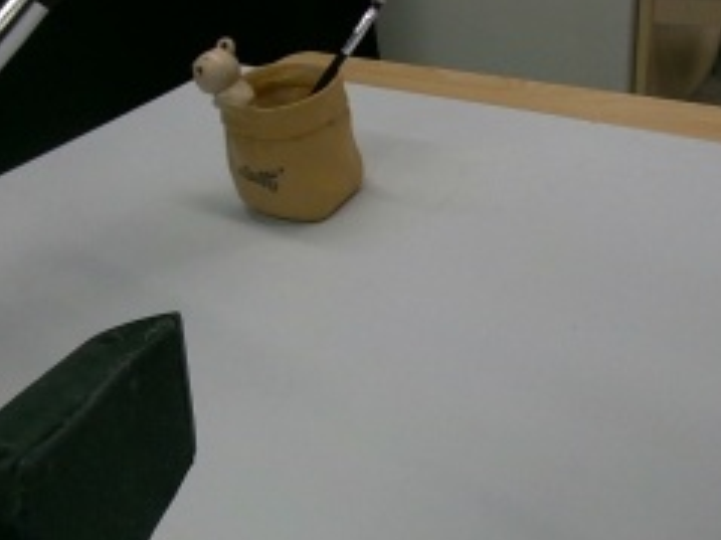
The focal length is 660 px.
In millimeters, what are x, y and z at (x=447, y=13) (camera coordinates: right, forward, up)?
(217, 1614, 626)

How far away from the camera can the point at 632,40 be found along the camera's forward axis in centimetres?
140.9

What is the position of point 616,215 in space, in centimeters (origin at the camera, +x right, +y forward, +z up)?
(14.5, 36.0, 3.1)

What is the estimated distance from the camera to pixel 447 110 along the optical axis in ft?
1.687

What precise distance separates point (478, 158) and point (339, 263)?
0.444ft

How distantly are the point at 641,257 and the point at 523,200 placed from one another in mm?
86

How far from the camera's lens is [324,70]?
0.417 metres

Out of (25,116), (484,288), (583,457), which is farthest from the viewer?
(25,116)

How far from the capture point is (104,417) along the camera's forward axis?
73mm

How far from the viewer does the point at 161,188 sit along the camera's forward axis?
49.6 cm

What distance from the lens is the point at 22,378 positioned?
34.7 centimetres

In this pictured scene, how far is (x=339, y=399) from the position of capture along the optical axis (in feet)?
0.954

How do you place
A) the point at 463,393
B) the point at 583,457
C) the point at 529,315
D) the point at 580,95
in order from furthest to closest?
the point at 580,95, the point at 529,315, the point at 463,393, the point at 583,457

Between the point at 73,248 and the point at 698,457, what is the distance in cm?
38.7

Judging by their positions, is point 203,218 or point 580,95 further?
point 580,95

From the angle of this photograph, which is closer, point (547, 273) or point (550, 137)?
point (547, 273)

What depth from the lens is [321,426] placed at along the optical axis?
28.0 centimetres

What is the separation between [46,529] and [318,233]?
0.345 meters

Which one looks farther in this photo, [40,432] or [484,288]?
[484,288]

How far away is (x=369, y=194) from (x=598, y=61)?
49.28 inches

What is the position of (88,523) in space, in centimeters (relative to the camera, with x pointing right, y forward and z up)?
(-2.8, 6.9, -2.6)

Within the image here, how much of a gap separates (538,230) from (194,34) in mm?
1190

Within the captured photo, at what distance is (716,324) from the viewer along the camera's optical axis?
0.279 metres
